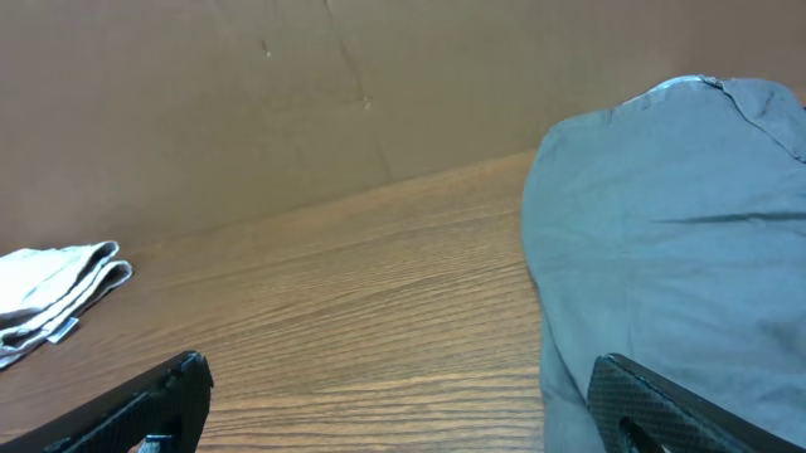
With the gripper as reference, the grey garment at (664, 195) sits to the right.
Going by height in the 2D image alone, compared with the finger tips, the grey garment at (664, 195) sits higher.
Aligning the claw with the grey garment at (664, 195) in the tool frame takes 0.228 m to the right and 0.052 m down.
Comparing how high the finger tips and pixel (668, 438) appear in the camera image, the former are higher.
